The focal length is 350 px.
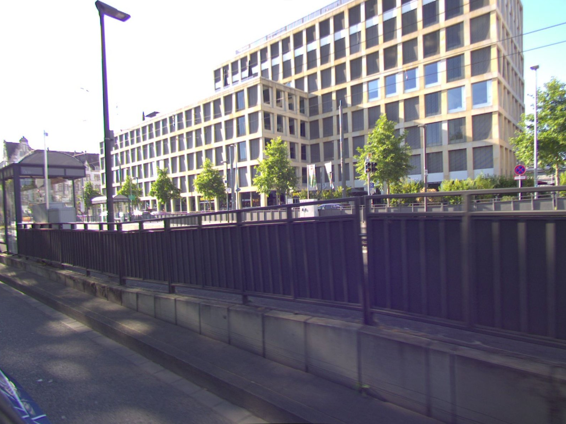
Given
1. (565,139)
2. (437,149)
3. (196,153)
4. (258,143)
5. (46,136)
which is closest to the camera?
(46,136)

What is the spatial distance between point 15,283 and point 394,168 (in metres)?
26.8

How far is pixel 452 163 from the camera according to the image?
142 feet

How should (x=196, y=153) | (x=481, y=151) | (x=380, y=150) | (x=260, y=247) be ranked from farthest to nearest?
1. (x=196, y=153)
2. (x=481, y=151)
3. (x=380, y=150)
4. (x=260, y=247)

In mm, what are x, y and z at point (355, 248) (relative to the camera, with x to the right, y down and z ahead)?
(2496, 1216, 12068)

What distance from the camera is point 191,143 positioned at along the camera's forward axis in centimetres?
6146

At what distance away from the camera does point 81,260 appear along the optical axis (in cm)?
665

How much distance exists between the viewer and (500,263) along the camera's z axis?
4255mm

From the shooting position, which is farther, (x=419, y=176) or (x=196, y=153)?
(x=196, y=153)

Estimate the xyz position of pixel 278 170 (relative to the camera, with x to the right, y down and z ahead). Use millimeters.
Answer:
(-489, -4375, 38612)

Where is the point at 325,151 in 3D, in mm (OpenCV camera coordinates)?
(6826, -9428, 56022)

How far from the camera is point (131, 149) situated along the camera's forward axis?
253 feet

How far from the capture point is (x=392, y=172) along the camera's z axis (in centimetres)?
2876

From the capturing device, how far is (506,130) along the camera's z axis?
43816 millimetres

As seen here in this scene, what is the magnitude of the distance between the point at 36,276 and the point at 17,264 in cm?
170

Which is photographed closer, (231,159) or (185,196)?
(231,159)

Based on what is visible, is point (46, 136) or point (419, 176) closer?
point (46, 136)

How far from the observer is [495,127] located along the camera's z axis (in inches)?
1565

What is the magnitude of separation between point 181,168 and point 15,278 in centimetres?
5862

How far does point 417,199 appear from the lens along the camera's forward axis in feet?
115

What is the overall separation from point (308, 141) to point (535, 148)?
3854 centimetres

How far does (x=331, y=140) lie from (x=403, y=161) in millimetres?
25226

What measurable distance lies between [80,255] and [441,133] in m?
45.4
